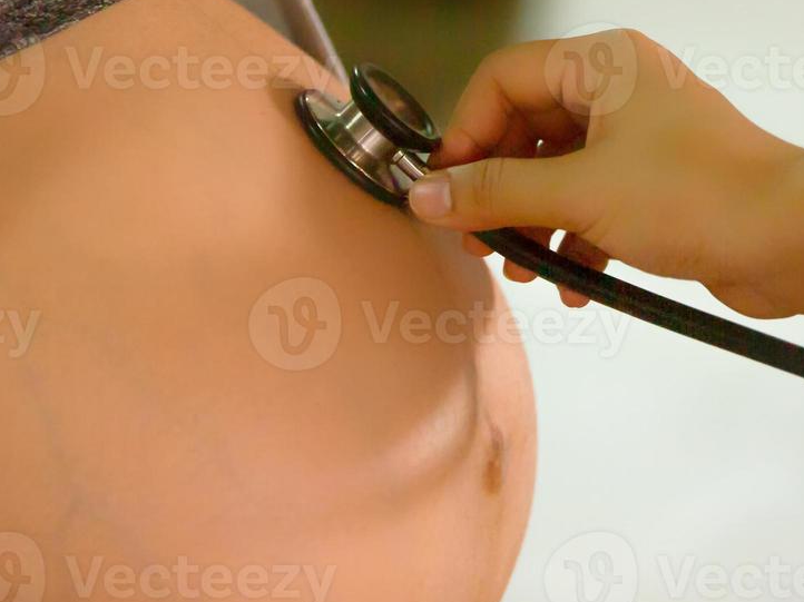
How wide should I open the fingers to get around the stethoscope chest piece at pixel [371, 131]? 43mm
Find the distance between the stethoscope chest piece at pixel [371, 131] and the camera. 419mm
